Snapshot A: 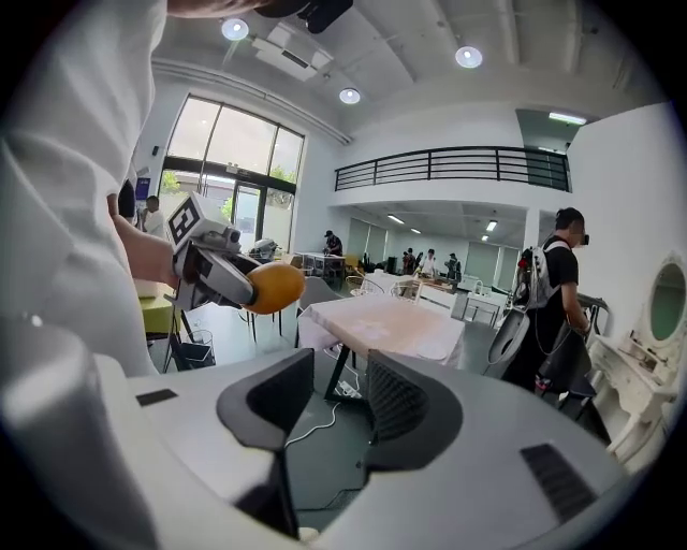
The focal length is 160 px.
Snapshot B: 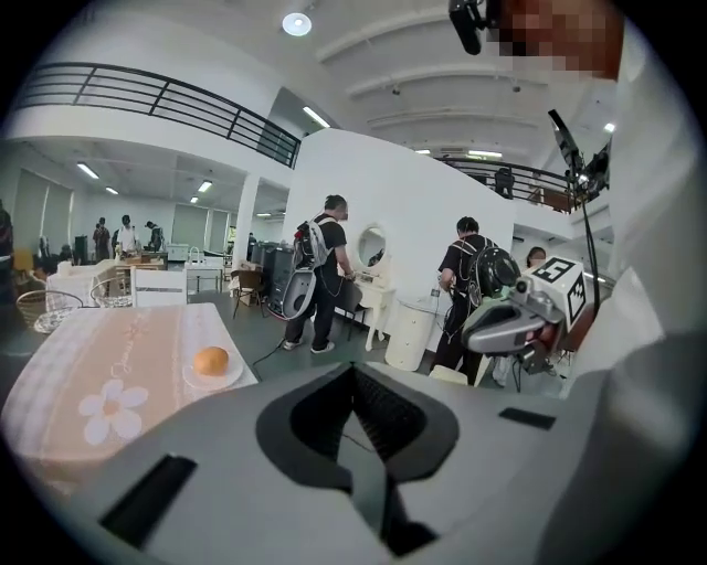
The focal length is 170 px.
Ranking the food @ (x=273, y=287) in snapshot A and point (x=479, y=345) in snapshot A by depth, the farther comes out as point (x=479, y=345) in snapshot A.
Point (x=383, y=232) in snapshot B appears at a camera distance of 2.3 meters.
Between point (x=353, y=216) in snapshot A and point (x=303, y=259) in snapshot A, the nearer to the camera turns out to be point (x=303, y=259) in snapshot A.
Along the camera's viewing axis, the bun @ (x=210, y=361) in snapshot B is 0.3 meters out.
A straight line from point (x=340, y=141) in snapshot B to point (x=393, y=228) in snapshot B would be 2.2 meters long.
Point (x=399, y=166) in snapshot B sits 2.1 meters from the camera.
